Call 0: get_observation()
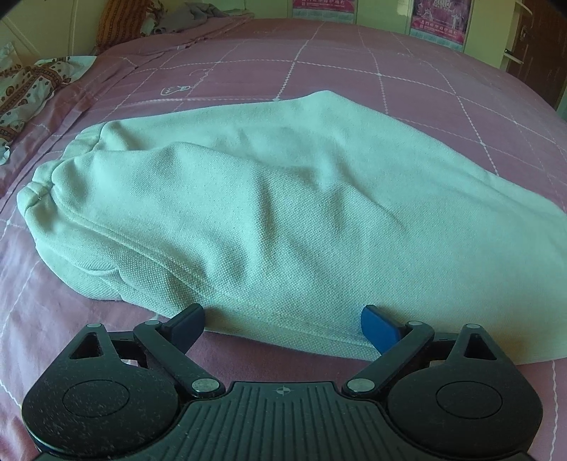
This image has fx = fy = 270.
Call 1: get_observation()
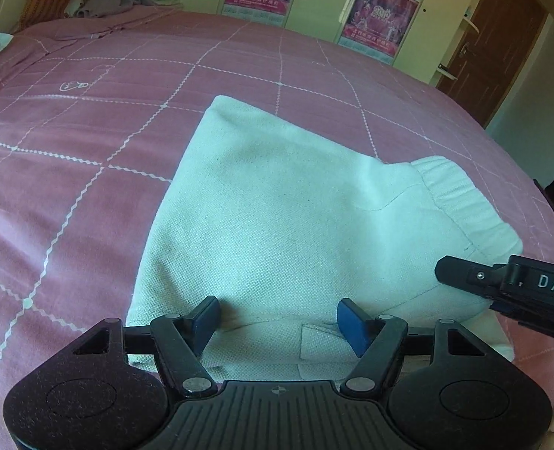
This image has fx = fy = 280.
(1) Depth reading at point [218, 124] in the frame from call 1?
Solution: around 0.238 meters
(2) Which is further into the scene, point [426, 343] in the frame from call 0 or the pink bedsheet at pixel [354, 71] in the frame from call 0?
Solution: the pink bedsheet at pixel [354, 71] in the frame from call 0
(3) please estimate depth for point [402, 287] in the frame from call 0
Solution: around 0.157 meters
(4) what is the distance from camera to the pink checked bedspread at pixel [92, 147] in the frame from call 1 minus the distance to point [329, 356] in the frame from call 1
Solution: around 0.100 meters
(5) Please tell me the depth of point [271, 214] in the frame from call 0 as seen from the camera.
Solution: around 0.174 meters
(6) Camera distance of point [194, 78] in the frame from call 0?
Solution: around 0.388 meters
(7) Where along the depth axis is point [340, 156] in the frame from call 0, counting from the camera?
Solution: around 0.235 meters
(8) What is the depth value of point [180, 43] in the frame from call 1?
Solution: around 0.490 meters
